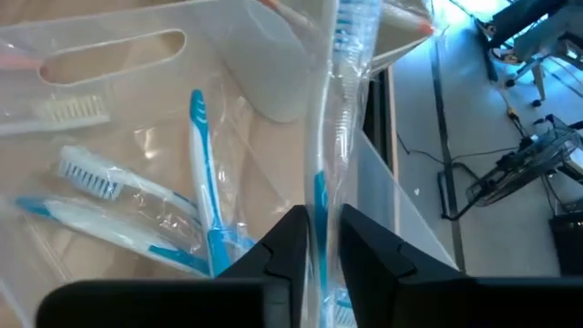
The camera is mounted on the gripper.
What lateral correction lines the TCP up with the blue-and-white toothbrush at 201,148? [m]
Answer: 0.059 metres to the left, roughly.
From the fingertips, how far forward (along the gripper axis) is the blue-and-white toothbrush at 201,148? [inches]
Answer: Something like 1.9 inches.
